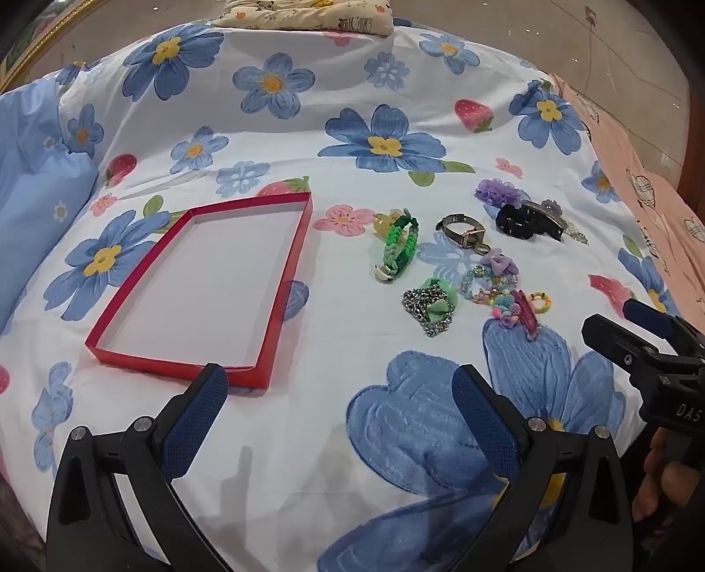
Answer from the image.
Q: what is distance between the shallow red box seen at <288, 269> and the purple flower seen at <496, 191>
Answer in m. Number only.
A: 0.369
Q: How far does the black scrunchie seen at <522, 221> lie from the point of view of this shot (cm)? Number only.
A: 32.2
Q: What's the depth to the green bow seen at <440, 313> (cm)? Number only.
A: 22.6
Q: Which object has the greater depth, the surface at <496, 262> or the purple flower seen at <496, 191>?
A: purple flower seen at <496, 191>
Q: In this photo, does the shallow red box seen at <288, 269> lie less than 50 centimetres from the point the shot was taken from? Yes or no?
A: yes
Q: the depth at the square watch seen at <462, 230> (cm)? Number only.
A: 32.8
